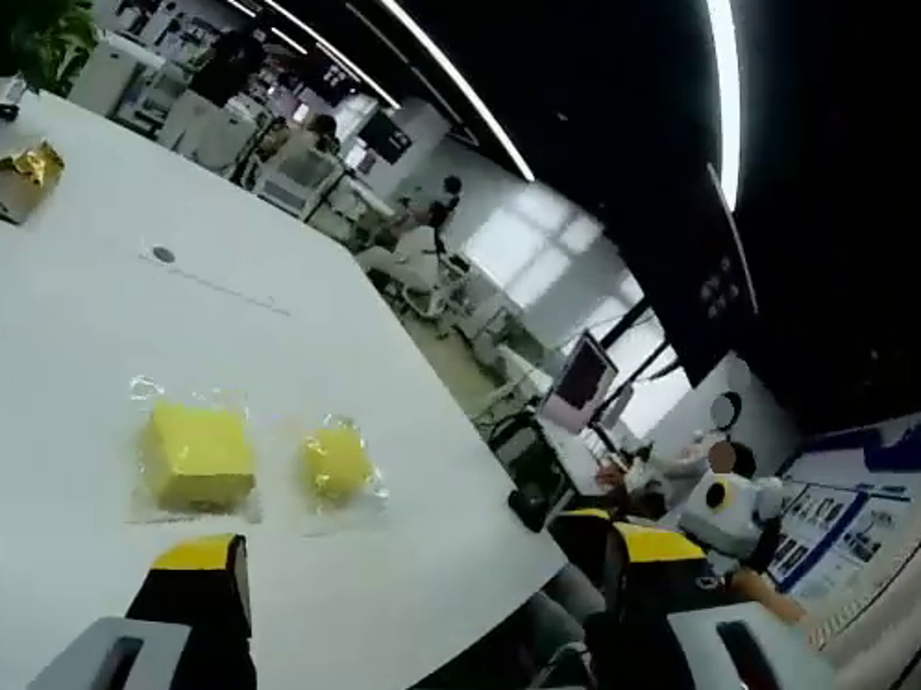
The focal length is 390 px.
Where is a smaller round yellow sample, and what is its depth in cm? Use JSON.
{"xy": [339, 467], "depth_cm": 39.9}
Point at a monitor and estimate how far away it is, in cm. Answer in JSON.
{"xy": [587, 378], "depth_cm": 102.9}
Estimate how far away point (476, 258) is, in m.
5.769
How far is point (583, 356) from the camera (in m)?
0.969
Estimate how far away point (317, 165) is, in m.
2.604
